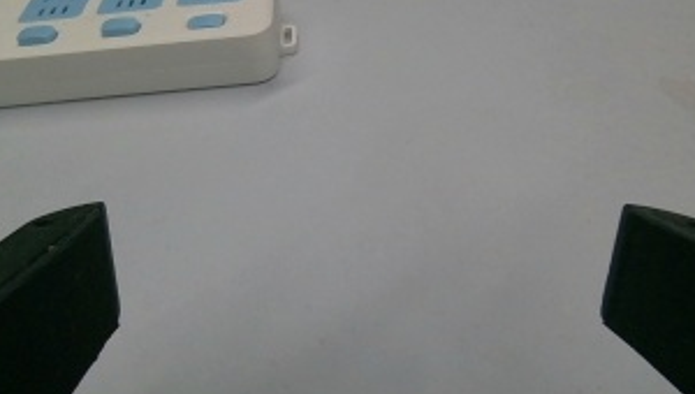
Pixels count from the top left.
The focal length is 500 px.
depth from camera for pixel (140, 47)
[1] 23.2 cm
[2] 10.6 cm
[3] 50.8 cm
[1]
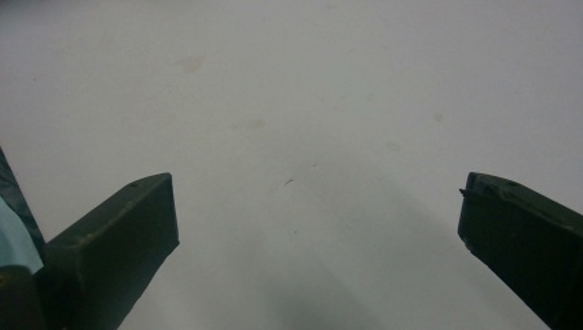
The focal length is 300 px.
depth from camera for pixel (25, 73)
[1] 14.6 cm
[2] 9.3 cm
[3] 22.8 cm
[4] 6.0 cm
[3]
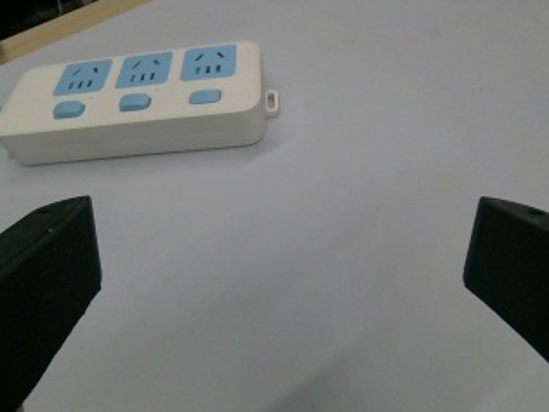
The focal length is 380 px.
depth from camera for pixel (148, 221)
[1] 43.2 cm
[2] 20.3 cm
[2]
